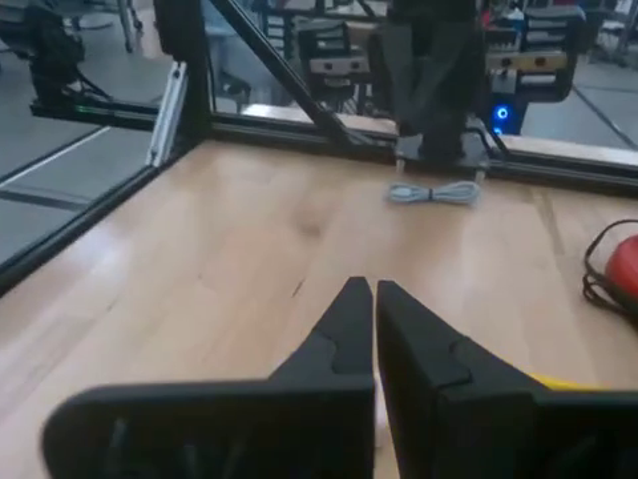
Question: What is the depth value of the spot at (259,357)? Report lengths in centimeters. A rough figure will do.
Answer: 32

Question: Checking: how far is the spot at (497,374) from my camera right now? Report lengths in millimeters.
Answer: 62

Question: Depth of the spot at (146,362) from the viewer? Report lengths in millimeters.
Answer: 312

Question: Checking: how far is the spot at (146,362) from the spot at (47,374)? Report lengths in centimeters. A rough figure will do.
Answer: 6

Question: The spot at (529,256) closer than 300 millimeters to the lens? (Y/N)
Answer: N

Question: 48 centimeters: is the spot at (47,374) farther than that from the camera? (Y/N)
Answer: N

